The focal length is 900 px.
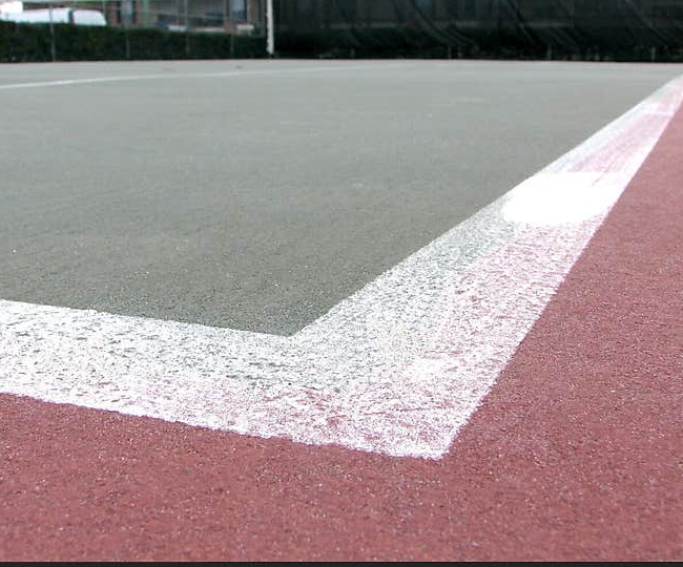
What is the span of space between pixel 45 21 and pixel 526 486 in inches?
1348

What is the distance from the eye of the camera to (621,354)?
2259 millimetres

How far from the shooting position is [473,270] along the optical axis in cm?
306

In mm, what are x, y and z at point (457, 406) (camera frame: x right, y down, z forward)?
(249, 264, 1956)

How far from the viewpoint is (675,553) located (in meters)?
1.45

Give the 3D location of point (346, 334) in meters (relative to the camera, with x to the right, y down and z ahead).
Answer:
(0.01, 0.13, 2.39)

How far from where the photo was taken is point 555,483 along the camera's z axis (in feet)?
5.41

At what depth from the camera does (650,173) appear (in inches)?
203

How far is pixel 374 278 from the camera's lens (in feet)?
9.64

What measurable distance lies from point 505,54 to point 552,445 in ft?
122

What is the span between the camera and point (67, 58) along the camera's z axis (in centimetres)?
3025

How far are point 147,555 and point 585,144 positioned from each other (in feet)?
19.0

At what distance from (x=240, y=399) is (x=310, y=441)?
0.81 feet

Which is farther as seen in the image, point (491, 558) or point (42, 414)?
point (42, 414)

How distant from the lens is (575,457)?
1.74 metres

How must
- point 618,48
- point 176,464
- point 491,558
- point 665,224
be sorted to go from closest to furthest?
point 491,558 < point 176,464 < point 665,224 < point 618,48

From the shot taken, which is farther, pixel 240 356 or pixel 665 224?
pixel 665 224

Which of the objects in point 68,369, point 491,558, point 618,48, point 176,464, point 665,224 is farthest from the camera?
point 618,48

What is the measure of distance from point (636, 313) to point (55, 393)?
1.58 metres

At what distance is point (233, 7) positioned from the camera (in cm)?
4003

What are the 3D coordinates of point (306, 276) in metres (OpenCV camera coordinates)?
(-0.12, -0.02, 2.96)

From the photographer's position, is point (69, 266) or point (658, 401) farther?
point (69, 266)
